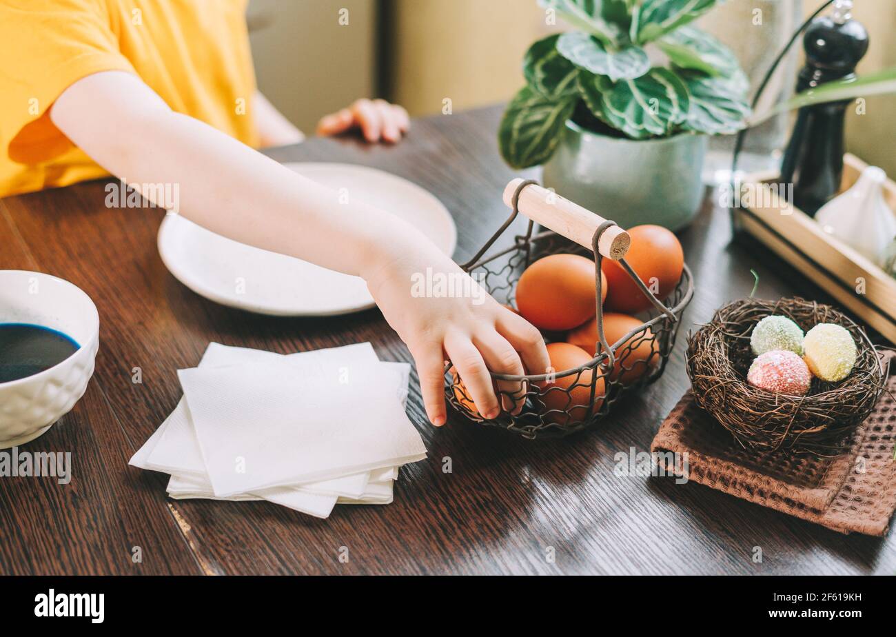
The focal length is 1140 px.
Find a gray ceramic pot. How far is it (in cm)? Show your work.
Location: (630, 176)
Opposite edges: (544, 166), (701, 185)
Size in pixels = √((701 − 544)² + (185 − 166)²) = 158 px
Real size ≈ 11.2 cm
Depth = focal length × real size ÷ size in pixels = 1140 × 11.2 ÷ 158 = 80.8 cm
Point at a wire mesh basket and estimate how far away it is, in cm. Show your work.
Location: (608, 360)
Opposite edges: (558, 195), (574, 432)
Size in pixels = √((574 − 558)² + (432 − 195)²) = 238 px
Real size ≈ 13.7 cm
Depth = focal length × real size ÷ size in pixels = 1140 × 13.7 ÷ 238 = 65.6 cm
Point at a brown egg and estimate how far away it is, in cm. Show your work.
Location: (648, 267)
Opposite edges: (613, 310), (672, 233)
Size in pixels = √((672 − 613)² + (310 − 233)²) = 97 px
Real size ≈ 6.0 cm
Depth = focal length × real size ÷ size in pixels = 1140 × 6.0 ÷ 97 = 70.5 cm
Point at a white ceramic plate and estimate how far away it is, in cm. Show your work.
Location: (287, 274)
Opposite edges: (180, 281), (446, 209)
Size in pixels = √((446 − 180)² + (281 − 209)²) = 276 px
Real size ≈ 19.4 cm
Depth = focal length × real size ÷ size in pixels = 1140 × 19.4 ÷ 276 = 80.1 cm
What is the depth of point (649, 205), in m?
0.81
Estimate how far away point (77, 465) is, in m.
0.65
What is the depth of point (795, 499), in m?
0.62
